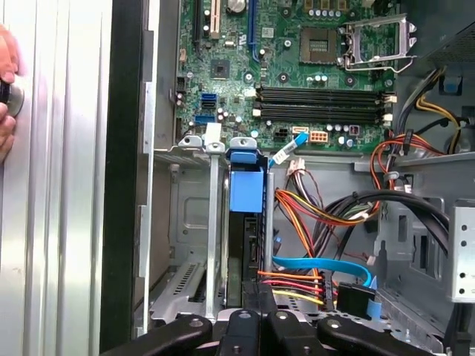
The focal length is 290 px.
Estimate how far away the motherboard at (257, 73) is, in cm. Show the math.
Real size ≈ 24.3 cm
Edge pixels: (177, 71), (394, 77)
Size in pixels = √((394 - 177)² + (77 - 71)²) = 217 px
Depth = focal length · real size / size in pixels = 290 · 24.3 / 217 = 32.5 cm
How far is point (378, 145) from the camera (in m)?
0.308
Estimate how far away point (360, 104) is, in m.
0.321
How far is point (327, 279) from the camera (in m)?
0.185
